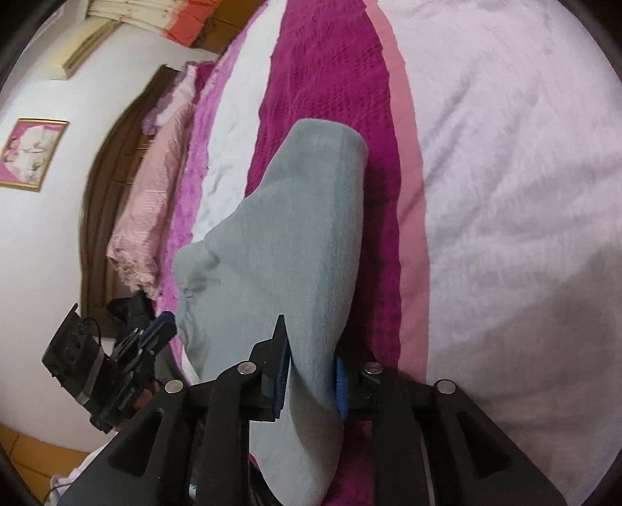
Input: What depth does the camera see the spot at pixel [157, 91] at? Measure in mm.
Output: 1204 millimetres
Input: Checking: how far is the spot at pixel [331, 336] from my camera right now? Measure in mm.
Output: 87 millimetres
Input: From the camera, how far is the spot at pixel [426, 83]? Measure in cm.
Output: 7 centimetres
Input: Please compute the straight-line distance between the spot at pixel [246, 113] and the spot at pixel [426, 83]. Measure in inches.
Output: 11 inches
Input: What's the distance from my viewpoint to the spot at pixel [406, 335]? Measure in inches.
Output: 3 inches
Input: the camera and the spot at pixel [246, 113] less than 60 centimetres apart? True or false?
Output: True
